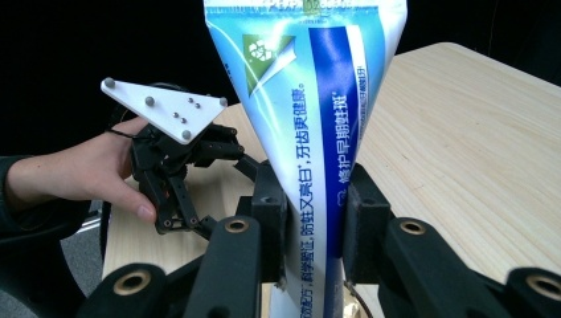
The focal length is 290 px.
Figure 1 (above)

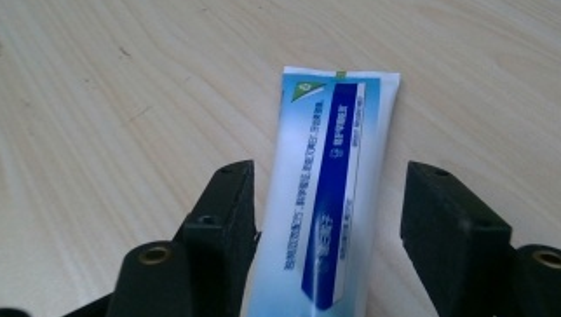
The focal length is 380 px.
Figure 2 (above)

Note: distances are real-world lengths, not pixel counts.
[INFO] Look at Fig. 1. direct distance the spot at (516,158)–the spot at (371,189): 326 millimeters
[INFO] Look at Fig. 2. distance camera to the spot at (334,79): 187 millimeters
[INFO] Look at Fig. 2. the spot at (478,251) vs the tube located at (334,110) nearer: The spot at (478,251)
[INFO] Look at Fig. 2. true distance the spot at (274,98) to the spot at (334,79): 32 millimeters
